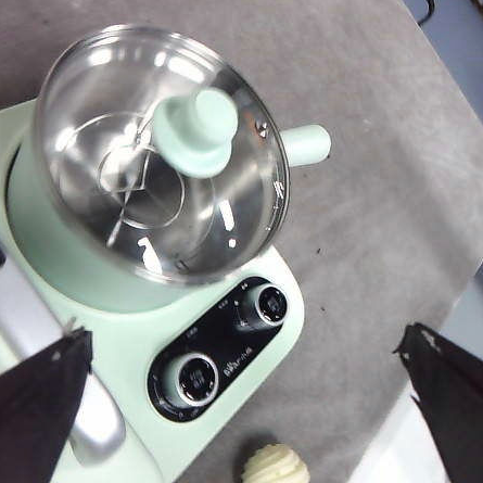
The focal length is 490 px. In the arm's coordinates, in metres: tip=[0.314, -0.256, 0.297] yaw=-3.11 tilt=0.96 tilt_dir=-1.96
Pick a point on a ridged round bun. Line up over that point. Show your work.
Ridged round bun: pixel (276, 464)
Spot straight below the gripper: (98, 411)
Error right in the picture ≈ 0.167 m
Error up in the picture ≈ -0.016 m
Picture right, in the arm's axes = (cos(yaw), sin(yaw)) = (cos(-3.11), sin(-3.11)) = (-1.000, -0.032)
Picture up, in the arm's axes = (-sin(yaw), cos(yaw)) = (0.032, -1.000)
Move = error right * picture right + error up * picture up = 0.167 * (-1.000, -0.032) + (-0.016) * (0.032, -1.000) = (-0.168, 0.011) m
New position = tip + move = (0.314, -0.256) + (-0.168, 0.011) = (0.146, -0.245) m
Length of the move = sqrt((-0.168)^2 + 0.011^2) = 0.168 m
Lined up to begin with (within 0.02 m)? 0.168 >= 0.02, so no
